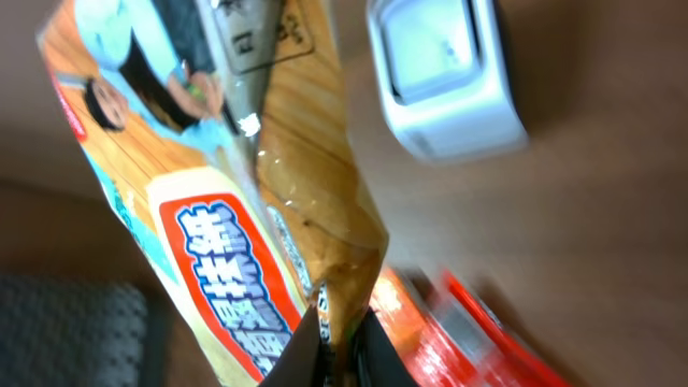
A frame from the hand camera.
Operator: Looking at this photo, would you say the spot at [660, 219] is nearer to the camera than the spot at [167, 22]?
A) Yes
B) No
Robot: B) No
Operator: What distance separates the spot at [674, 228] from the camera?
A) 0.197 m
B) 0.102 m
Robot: A) 0.197 m
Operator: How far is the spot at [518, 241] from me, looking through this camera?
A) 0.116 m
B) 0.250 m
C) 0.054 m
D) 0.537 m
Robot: B) 0.250 m
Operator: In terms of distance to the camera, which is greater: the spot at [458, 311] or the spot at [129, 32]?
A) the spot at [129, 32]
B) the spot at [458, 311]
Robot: B) the spot at [458, 311]
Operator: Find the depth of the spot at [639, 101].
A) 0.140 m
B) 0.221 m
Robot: B) 0.221 m
